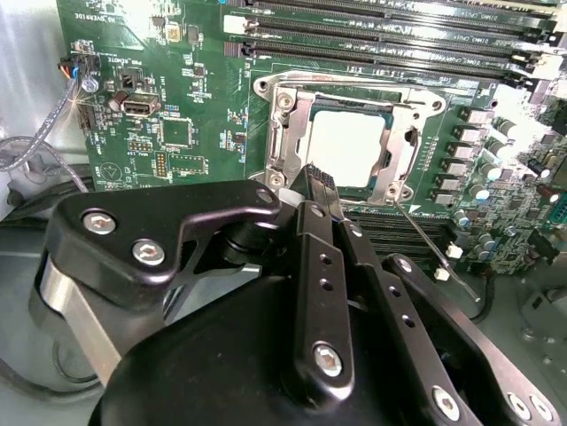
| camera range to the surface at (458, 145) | 19.5 cm |
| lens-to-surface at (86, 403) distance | 15.7 cm |
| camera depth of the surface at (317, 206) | 12.7 cm |
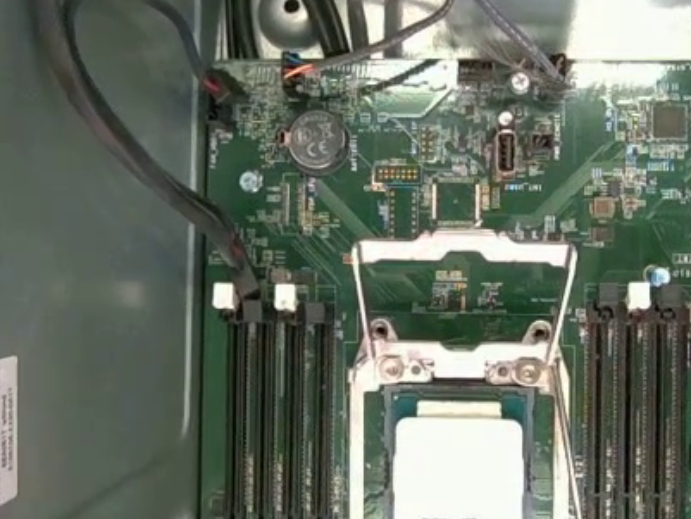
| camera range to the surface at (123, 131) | 16.6 cm |
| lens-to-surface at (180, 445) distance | 23.5 cm |
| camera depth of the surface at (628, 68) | 22.8 cm |
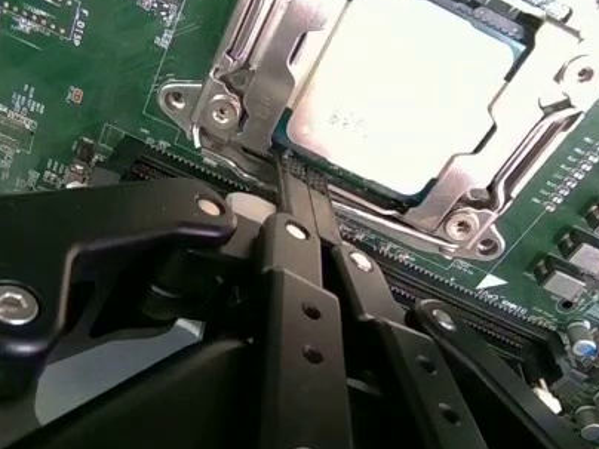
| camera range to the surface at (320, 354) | 8.4 cm |
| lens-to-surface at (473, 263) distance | 17.2 cm |
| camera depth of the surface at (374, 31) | 13.0 cm |
